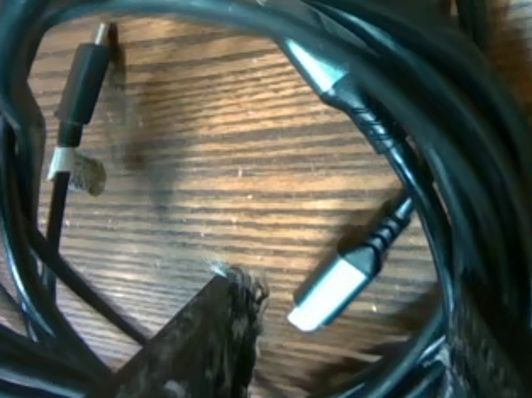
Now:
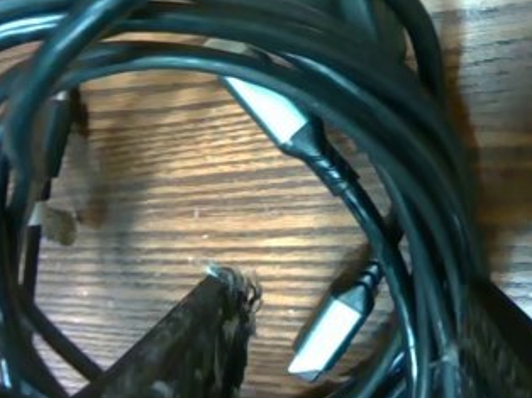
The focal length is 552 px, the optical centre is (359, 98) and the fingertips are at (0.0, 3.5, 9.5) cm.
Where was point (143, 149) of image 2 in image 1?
[184, 104]
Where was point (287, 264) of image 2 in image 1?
[333, 228]
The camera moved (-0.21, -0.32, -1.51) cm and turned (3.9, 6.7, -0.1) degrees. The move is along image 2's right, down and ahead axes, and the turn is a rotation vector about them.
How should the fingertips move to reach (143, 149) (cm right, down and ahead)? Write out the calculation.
In image 1: (184, 104)
Lens distortion: small
With the camera's turn undone = (184, 104) rotated by (-3.9, -6.7, 0.1) degrees = (109, 142)
Disparity in x = 109 - 143 = -34 px
Pixels from centre = 109 - 359 = -250 px
Depth = (focal length · move right - pixels from centre · move ahead) / disparity = (552 · (-0.21) - (-250) · (-1.51)) / (-34) = (-115.92 - 377.5) / (-34) = -493.42 / (-34) = 14.5 cm
Right of the camera = (x - centre x) · depth / focal length = (143 - 359) · 14.5 / 552 = -5.7 cm
Down from the camera = (y - centre y) · depth / focal length = (149 - 98) · 14.5 / 552 = 1.3 cm
From the fingertips = (right, down, depth) - fingertips = (-5.7, 1.3, 14.5) - (0.0, 3.5, 9.5) = (-5.7, -2.2, 5.0) cm
Is that point where the fingertips would close? no
